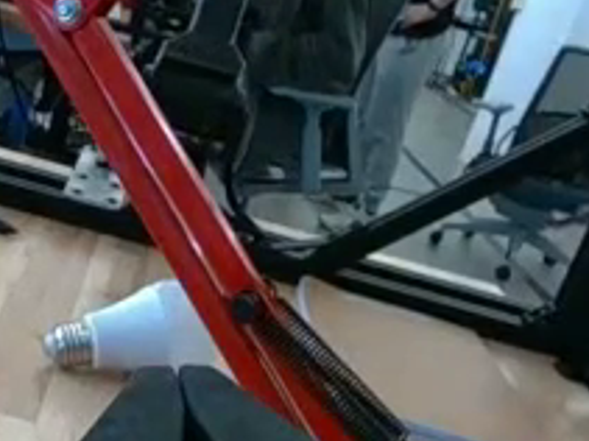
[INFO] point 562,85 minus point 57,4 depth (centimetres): 378.7
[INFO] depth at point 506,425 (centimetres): 64.8
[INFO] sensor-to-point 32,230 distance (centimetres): 70.2
